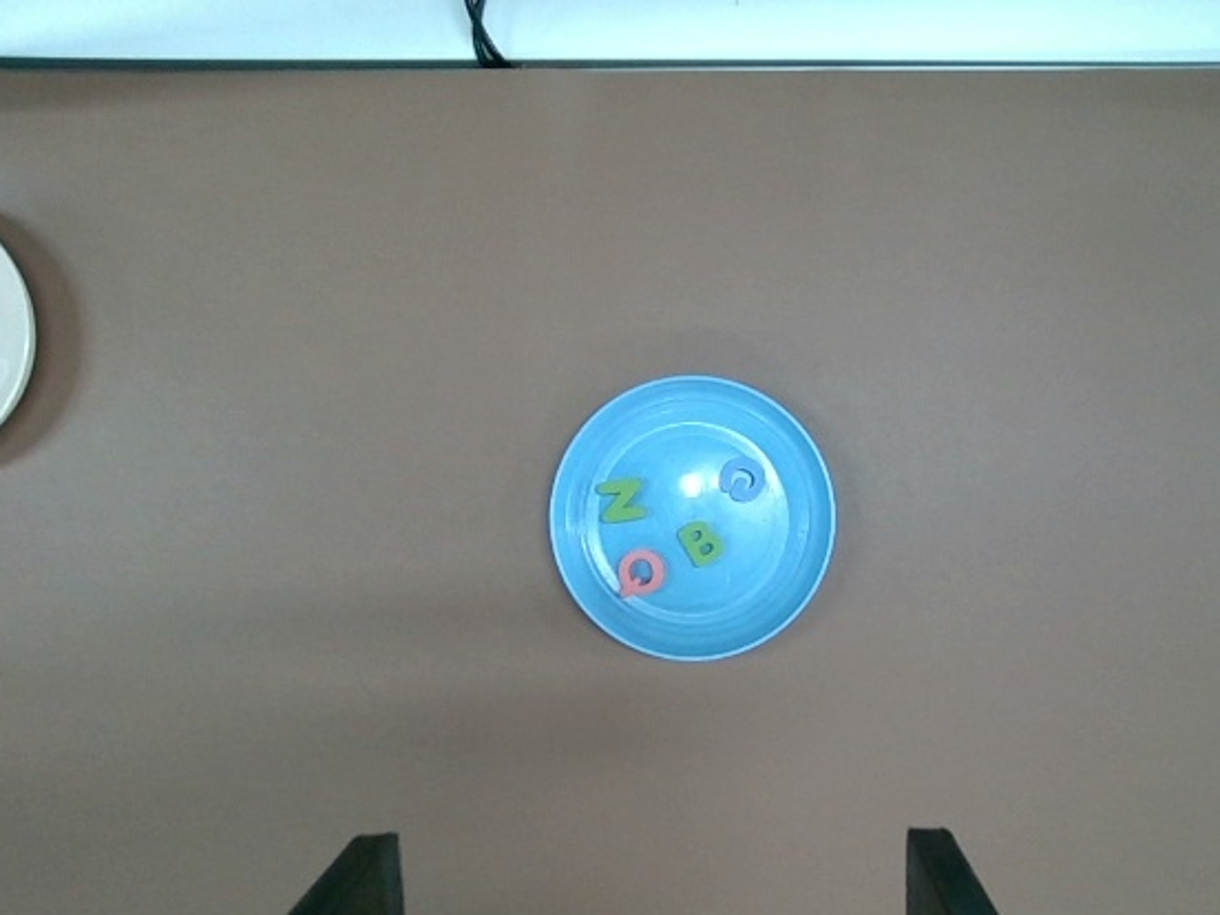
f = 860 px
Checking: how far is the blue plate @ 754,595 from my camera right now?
From the viewpoint of this photo, the blue plate @ 754,595 is 24.1in away.

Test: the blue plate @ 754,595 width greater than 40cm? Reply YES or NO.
NO

